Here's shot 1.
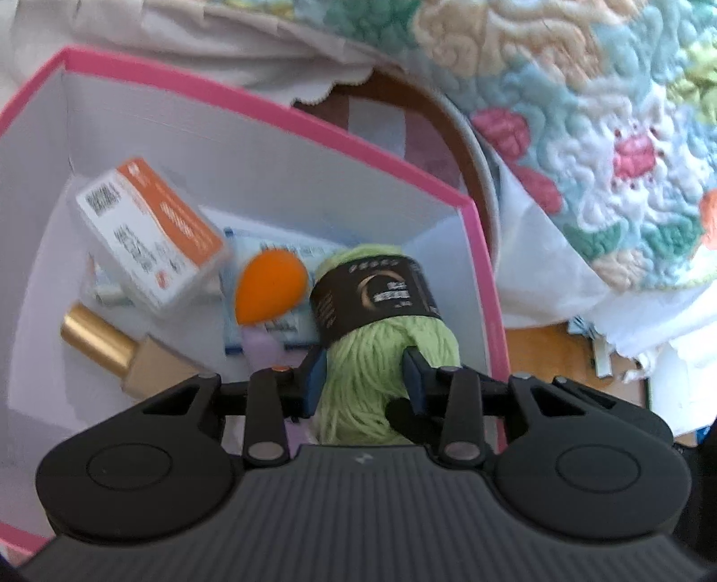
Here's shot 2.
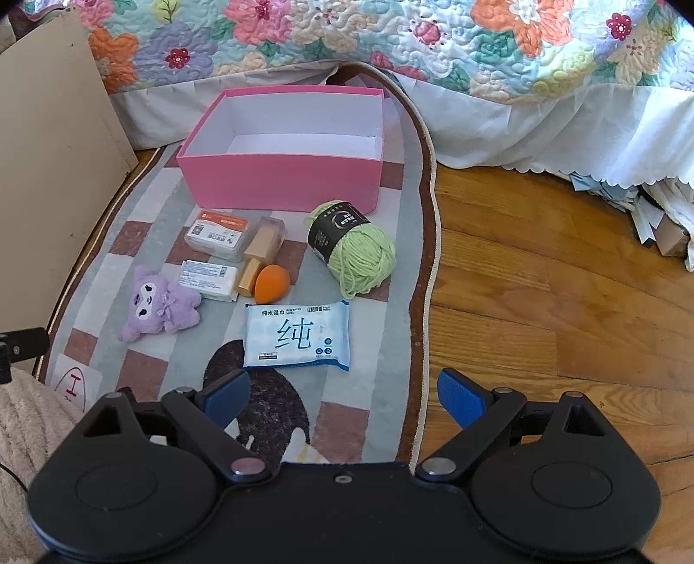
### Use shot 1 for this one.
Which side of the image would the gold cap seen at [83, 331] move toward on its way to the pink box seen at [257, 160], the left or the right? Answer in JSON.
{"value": "right"}

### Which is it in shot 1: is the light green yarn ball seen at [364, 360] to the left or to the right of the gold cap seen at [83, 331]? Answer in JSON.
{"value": "right"}

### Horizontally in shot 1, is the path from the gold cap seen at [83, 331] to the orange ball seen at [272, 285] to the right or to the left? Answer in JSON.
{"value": "right"}

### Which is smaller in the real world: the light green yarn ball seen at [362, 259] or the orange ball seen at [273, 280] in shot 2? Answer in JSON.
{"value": "orange ball"}

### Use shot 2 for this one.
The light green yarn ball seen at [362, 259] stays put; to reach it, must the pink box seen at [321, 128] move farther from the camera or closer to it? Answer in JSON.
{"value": "closer"}

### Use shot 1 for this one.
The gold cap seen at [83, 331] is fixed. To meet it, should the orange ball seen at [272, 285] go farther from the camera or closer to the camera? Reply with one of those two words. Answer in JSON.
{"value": "closer"}

